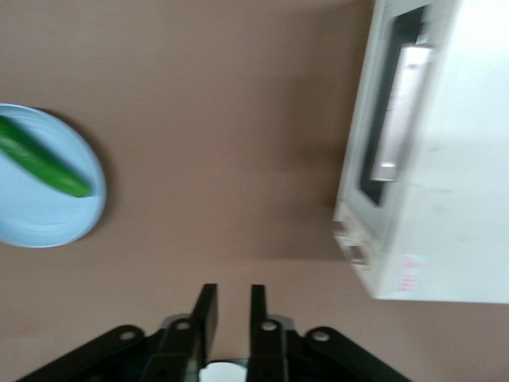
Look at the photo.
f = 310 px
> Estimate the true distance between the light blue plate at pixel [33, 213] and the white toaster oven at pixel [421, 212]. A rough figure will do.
Approximately 568 mm.
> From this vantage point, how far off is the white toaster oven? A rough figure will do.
Approximately 323 mm.
